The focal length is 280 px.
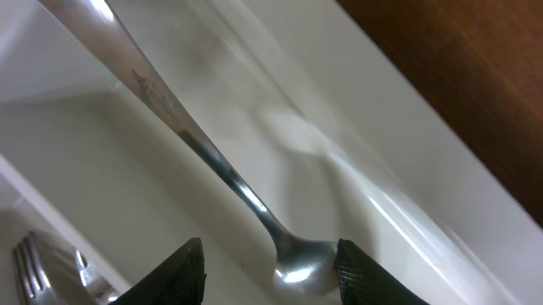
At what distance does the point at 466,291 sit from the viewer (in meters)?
0.13

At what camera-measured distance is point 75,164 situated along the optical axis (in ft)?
0.37

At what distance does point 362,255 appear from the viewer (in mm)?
78

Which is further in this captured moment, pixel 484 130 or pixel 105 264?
pixel 484 130

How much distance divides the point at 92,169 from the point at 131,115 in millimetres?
33

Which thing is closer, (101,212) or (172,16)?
(101,212)

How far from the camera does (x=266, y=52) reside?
0.407ft

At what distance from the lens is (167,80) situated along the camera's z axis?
0.13 metres

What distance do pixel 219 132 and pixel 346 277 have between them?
0.281ft

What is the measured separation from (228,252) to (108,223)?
0.06 metres

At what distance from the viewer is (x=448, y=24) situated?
0.391 feet

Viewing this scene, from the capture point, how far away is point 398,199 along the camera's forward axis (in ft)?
0.42

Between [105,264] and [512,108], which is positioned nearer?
[105,264]

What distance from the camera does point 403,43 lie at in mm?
122

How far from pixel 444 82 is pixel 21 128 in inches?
6.93

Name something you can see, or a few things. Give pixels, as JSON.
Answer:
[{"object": "spoon", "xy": [212, 165]}]

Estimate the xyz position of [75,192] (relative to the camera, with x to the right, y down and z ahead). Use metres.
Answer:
(-0.075, 0.016, 0.105)

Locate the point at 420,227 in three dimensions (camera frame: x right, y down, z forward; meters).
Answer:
(0.070, 0.035, 0.127)
